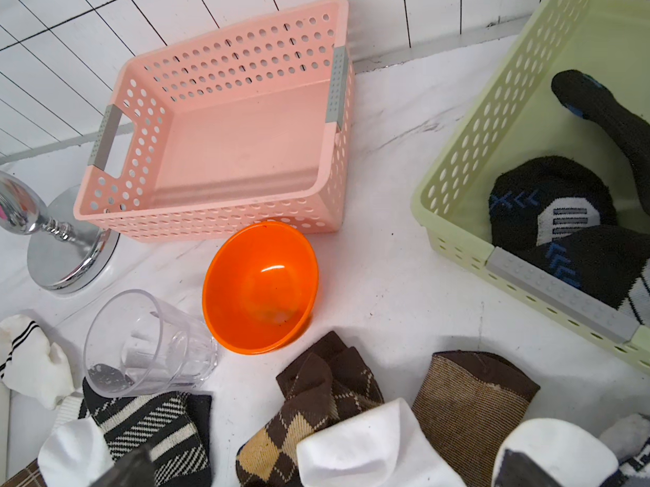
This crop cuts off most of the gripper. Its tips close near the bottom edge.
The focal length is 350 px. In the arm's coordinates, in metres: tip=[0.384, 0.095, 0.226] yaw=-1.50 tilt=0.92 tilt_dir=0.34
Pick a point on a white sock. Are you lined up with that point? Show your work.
White sock: at (372, 463)
Spot straight below the gripper: (403, 453)
Error right in the image ≈ -0.021 m
Error up in the image ≈ -0.005 m
Image right, in the arm's axes = (cos(yaw), sin(yaw)) = (cos(-1.50), sin(-1.50)) = (0.071, -0.997)
Image up, in the arm's axes = (-sin(yaw), cos(yaw)) = (0.997, 0.071)
Move = error right · image right + error up · image up = -0.021 · (0.071, -0.997) + (-0.005) · (0.997, 0.071) = (-0.006, 0.021) m
New position = tip + move = (0.384, 0.095) + (-0.006, 0.021) = (0.378, 0.116) m
Distance to move = √((-0.006)² + 0.021²) = 0.022 m
Lined up (within 0.02 m)? 0.022 ≥ 0.02, so no
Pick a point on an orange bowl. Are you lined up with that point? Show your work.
Orange bowl: at (260, 290)
Spot straight below the gripper: (403, 453)
Error right in the image ≈ -0.132 m
Error up in the image ≈ 0.131 m
Image right, in the arm's axes = (cos(yaw), sin(yaw)) = (cos(-1.50), sin(-1.50)) = (0.071, -0.997)
Image up, in the arm's axes = (-sin(yaw), cos(yaw)) = (0.997, 0.071)
Move = error right · image right + error up · image up = -0.132 · (0.071, -0.997) + 0.131 · (0.997, 0.071) = (0.121, 0.141) m
New position = tip + move = (0.384, 0.095) + (0.121, 0.141) = (0.505, 0.236) m
Distance to move = √(0.121² + 0.141²) = 0.186 m
Lined up (within 0.02 m)? 0.186 ≥ 0.02, so no
